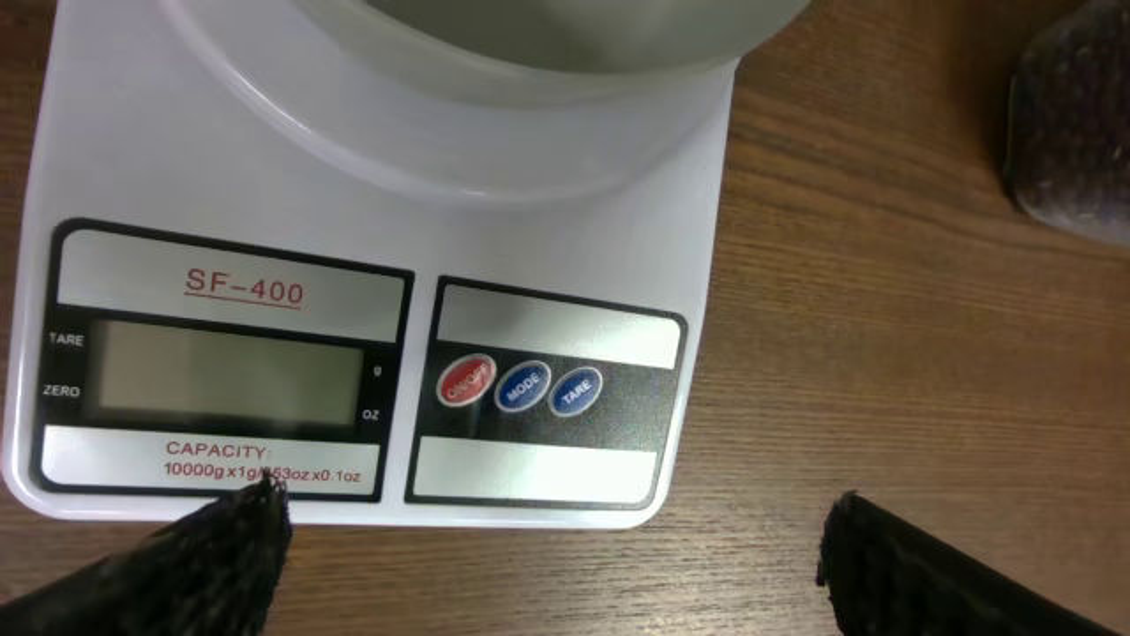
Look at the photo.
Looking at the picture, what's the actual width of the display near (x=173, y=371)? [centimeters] 1.8 centimeters
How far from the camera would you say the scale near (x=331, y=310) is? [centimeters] 12.8 centimeters
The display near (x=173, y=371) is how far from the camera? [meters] 0.120 meters
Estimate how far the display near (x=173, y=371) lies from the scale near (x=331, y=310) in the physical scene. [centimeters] 3.4 centimeters
